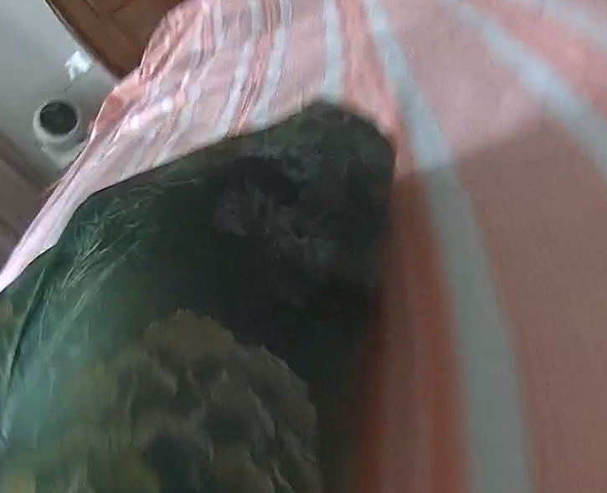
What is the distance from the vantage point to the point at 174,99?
1163 mm

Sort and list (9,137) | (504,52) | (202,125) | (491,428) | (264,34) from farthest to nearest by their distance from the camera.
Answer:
1. (9,137)
2. (264,34)
3. (202,125)
4. (504,52)
5. (491,428)

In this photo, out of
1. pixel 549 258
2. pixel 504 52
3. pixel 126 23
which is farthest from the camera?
pixel 126 23

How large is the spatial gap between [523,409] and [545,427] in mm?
13

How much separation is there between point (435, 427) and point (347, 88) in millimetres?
481

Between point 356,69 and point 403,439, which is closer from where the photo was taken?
point 403,439

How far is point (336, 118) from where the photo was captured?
1.135 feet

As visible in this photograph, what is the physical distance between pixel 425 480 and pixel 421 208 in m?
0.187

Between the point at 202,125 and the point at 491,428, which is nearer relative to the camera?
the point at 491,428

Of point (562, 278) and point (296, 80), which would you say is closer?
point (562, 278)

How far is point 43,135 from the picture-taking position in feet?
6.752

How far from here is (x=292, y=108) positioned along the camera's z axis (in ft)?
2.137

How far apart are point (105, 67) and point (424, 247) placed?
2030 millimetres

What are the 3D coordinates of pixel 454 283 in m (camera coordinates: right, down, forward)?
(0.079, 0.017, 0.261)

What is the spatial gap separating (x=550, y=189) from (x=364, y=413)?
6.68 inches

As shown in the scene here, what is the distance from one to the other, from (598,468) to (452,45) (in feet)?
1.635

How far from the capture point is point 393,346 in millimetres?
251

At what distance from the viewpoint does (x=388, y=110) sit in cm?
48.8

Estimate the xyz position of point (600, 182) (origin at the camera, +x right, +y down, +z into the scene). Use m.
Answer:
(0.169, -0.045, 0.256)

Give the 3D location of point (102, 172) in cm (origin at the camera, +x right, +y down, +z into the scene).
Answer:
(-41.7, -17.1, 102.7)

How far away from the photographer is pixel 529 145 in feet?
1.041

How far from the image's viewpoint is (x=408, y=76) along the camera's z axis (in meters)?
0.532

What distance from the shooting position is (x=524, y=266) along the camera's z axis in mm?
244
